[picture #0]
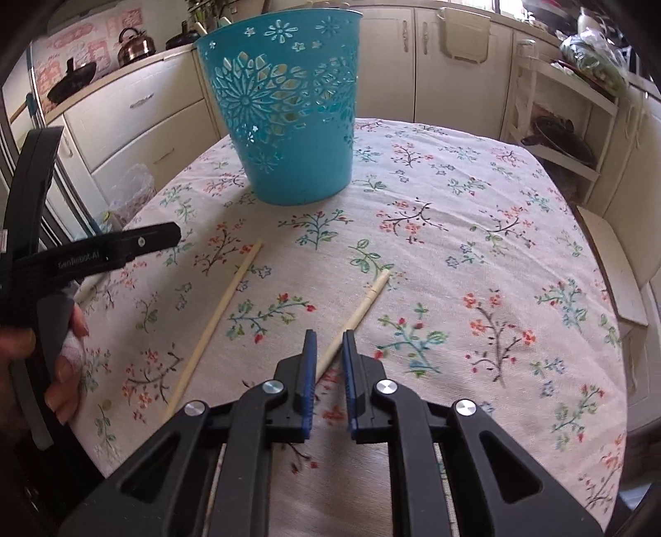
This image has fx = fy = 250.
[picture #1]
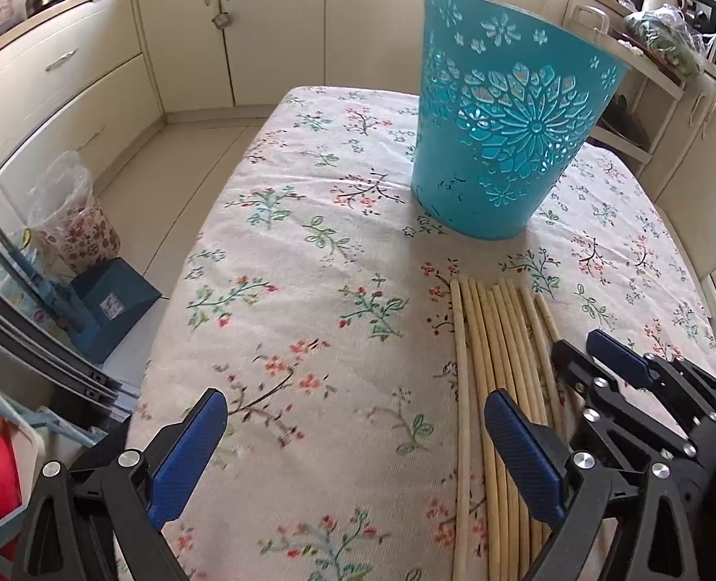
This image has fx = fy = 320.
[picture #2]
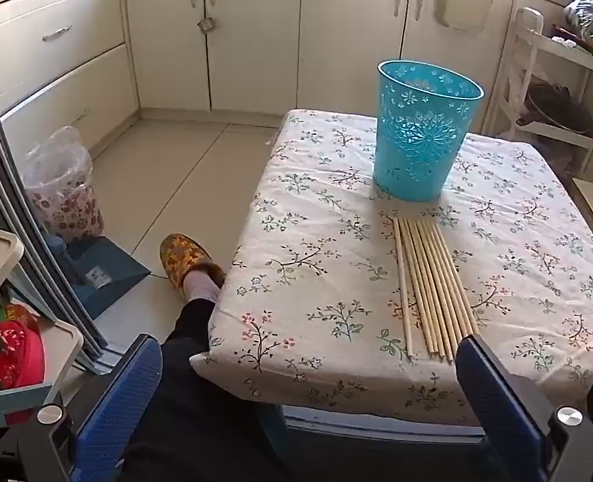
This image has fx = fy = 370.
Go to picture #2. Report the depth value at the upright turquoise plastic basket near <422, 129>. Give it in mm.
389 mm
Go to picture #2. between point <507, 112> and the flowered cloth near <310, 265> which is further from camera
point <507, 112>
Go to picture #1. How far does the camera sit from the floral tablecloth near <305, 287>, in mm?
187 mm
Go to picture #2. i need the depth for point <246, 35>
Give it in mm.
1209 mm
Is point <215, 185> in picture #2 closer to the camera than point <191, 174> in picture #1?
nope
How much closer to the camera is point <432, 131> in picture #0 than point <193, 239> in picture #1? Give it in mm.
469 mm
